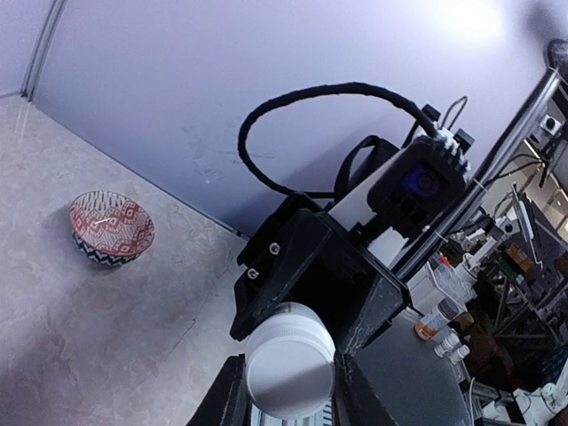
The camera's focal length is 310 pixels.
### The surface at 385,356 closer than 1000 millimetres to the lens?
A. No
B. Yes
B

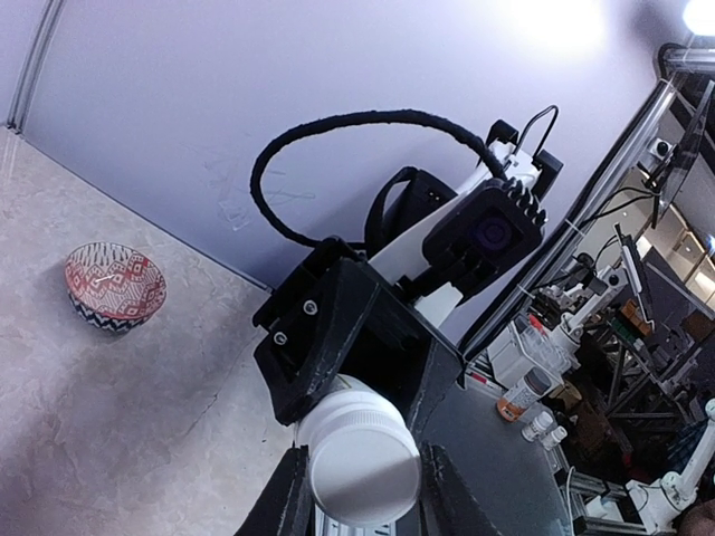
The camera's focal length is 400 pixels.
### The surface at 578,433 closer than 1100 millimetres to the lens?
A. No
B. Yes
A

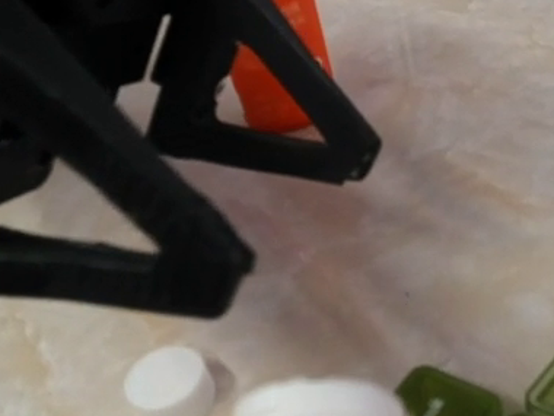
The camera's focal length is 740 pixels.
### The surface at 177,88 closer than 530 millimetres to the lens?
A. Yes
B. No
A

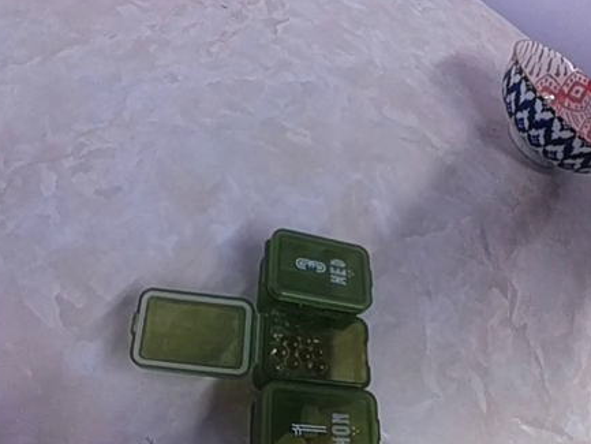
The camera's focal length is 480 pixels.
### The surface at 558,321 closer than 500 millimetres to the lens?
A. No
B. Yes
B

